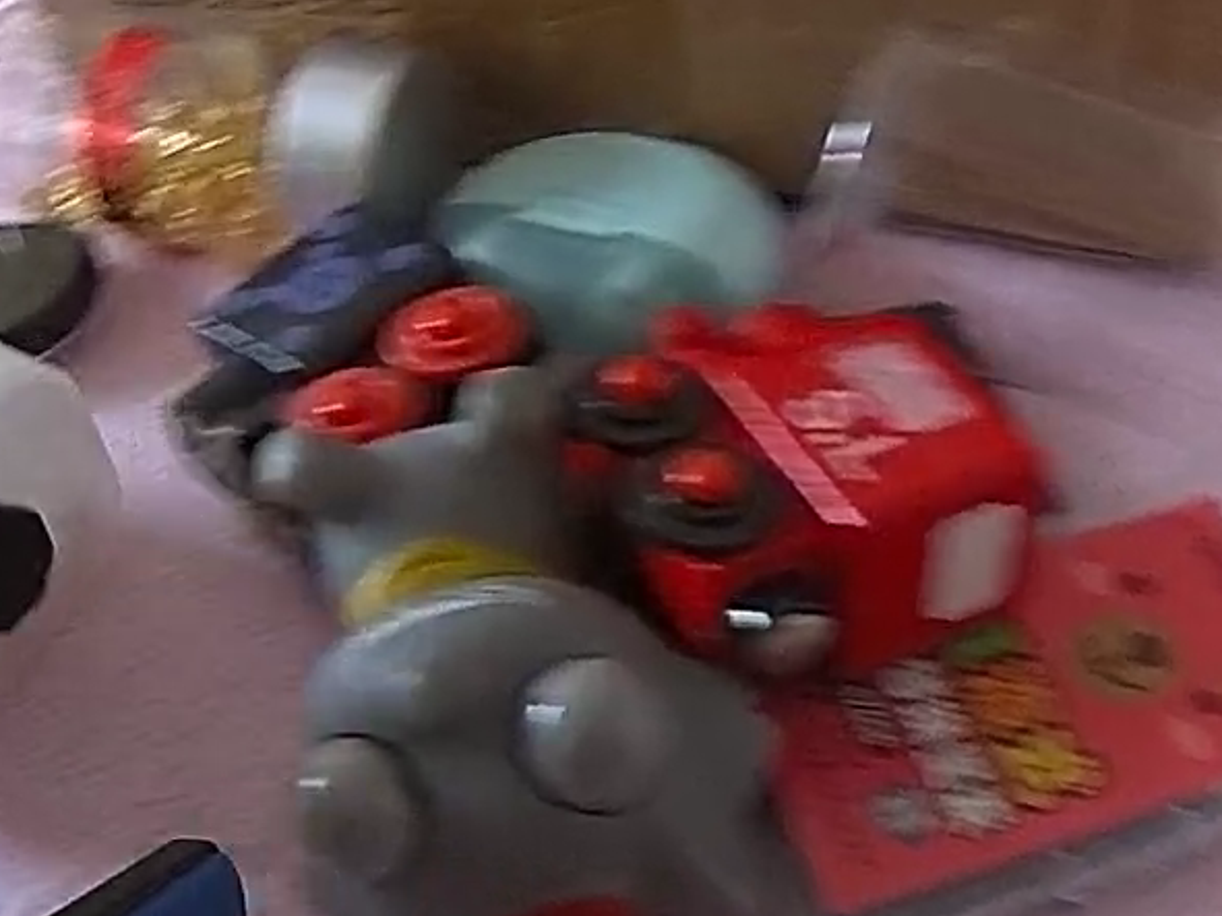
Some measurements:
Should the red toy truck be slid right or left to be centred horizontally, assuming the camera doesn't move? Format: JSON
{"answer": "left"}

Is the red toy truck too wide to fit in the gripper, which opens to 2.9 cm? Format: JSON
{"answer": true}

